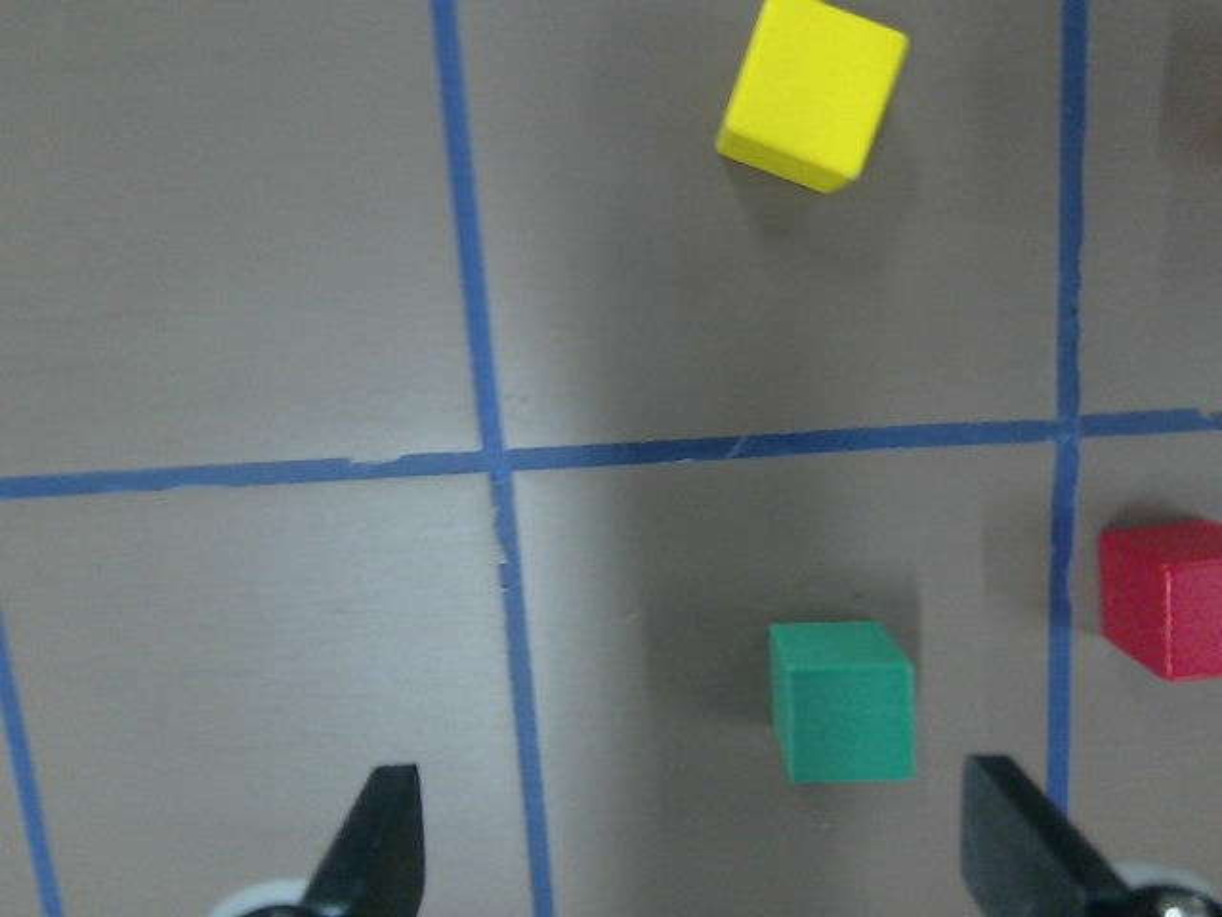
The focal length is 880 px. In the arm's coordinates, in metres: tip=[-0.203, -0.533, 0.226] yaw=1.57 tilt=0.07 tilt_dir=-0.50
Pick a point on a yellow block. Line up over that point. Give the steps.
Yellow block: pixel (821, 67)
Going straight down, the gripper lands at: (662, 507)
Gap right in the image: about 0.054 m
Gap up in the image: about 0.166 m
Image right, in the arm's axes = (cos(yaw), sin(yaw)) = (cos(1.57), sin(1.57)) = (0.001, 1.000)
Image up, in the arm's axes = (-sin(yaw), cos(yaw)) = (-1.000, 0.001)
Move = gap right * image right + gap up * image up = 0.054 * (0.001, 1.000) + 0.166 * (-1.000, 0.001) = (-0.166, 0.054) m
Goal = tip + move = (-0.203, -0.533) + (-0.166, 0.054) = (-0.369, -0.479) m
Distance to move = sqrt((-0.166)^2 + 0.054^2) = 0.175 m
Already lined up (within 0.02 m)? 0.175 >= 0.02, so no
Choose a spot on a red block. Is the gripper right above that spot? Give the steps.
Red block: pixel (1159, 572)
Going straight down, the gripper lands at: (662, 507)
Gap right in the image: about 0.191 m
Gap up in the image: about -0.016 m
Image right, in the arm's axes = (cos(yaw), sin(yaw)) = (cos(1.57), sin(1.57)) = (0.001, 1.000)
Image up, in the arm's axes = (-sin(yaw), cos(yaw)) = (-1.000, 0.001)
Move = gap right * image right + gap up * image up = 0.191 * (0.001, 1.000) + (-0.016) * (-1.000, 0.001) = (0.016, 0.191) m
Goal = tip + move = (-0.203, -0.533) + (0.016, 0.191) = (-0.187, -0.342) m
Distance to move = sqrt(0.016^2 + 0.191^2) = 0.192 m
Lined up (within 0.02 m)? 0.192 >= 0.02, so no
